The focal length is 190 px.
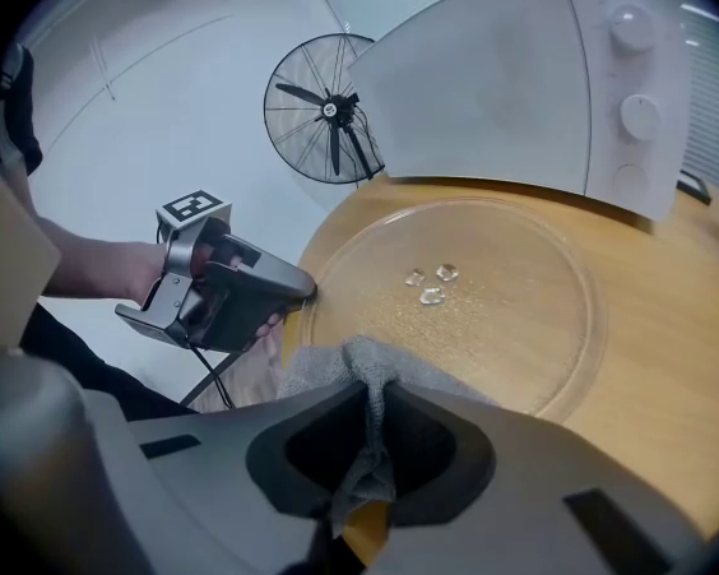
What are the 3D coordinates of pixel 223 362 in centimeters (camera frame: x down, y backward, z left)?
(63.8, -142.9, 117.3)

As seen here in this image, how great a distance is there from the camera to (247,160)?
96.9 cm

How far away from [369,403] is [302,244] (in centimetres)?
138.6

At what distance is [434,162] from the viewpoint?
0.273 metres

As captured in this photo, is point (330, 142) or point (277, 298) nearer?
point (277, 298)

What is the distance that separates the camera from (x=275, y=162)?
1046mm

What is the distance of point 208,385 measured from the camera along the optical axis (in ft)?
5.037

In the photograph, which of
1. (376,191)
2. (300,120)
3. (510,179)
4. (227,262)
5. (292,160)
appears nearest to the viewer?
(227,262)

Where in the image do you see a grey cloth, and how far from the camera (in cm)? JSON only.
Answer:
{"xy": [352, 361], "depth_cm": 11.2}

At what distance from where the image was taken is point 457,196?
0.252 metres

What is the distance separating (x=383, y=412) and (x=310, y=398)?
4.5 centimetres

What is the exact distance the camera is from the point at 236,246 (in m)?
0.163

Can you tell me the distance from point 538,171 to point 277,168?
1322mm

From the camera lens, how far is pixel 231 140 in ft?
2.863

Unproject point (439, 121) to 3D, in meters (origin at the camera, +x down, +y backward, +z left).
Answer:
(-0.239, -0.212, -0.109)

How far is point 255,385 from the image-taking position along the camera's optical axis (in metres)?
1.192

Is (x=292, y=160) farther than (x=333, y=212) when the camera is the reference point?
Yes

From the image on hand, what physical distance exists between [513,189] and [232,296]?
0.363 m
